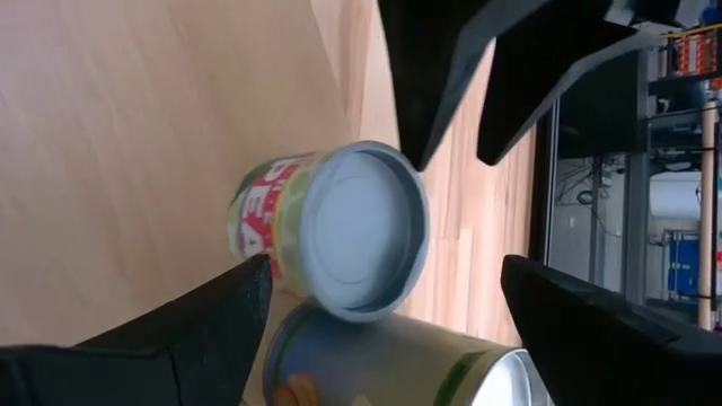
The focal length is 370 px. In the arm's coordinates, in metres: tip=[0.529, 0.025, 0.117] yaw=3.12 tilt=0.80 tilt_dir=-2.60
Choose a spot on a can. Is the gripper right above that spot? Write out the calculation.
Can: at (329, 212)
Going straight down, the gripper lands at: (343, 260)
Error right in the image ~ -0.006 m
Error up in the image ~ 0.016 m
Image right, in the arm's axes = (cos(yaw), sin(yaw)) = (cos(3.12), sin(3.12)) = (-1.000, 0.022)
Image up, in the arm's axes = (-sin(yaw), cos(yaw)) = (-0.022, -1.000)
Move = error right * image right + error up * image up = -0.006 * (-1.000, 0.022) + 0.016 * (-0.022, -1.000) = (0.006, -0.016) m
Goal = tip + move = (0.529, 0.025) + (0.006, -0.016) = (0.535, 0.009) m
Length of the move = sqrt(0.006**2 + (-0.016)**2) = 0.017 m
Lined up (within 0.02 m)? 0.017 < 0.02, so yes
